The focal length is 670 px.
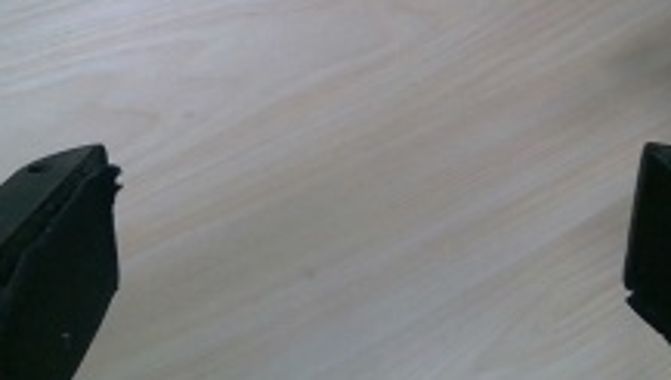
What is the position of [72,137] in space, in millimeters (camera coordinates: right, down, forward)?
(-102, -20, 256)

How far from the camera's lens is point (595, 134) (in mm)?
362

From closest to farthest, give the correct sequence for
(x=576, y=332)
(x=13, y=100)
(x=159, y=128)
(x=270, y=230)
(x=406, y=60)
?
1. (x=13, y=100)
2. (x=159, y=128)
3. (x=270, y=230)
4. (x=406, y=60)
5. (x=576, y=332)

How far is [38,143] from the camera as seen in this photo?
25.1 cm

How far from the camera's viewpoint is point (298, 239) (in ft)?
0.966

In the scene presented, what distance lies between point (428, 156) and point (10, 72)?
0.185 meters

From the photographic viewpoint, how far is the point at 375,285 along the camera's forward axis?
310 millimetres

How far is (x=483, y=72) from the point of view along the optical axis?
33.2 cm

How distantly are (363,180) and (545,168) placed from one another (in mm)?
104

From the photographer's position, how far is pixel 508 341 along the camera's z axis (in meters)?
0.340

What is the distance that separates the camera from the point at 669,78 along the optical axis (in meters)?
0.383

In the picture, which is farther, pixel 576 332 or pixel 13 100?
pixel 576 332

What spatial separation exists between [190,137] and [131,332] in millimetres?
81

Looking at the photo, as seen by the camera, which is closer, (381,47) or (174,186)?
(174,186)

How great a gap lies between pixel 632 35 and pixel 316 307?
0.232 meters

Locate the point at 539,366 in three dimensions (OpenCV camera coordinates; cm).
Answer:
(10.2, 8.8, 34.8)

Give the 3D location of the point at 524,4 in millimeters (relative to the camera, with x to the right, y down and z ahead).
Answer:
(96, -95, 342)

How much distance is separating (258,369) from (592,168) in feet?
0.667

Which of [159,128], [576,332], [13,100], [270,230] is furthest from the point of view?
[576,332]

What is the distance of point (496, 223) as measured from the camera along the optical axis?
0.337 meters

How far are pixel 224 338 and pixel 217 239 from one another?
41 mm

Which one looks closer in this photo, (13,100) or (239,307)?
(13,100)

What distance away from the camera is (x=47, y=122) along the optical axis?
0.826 ft
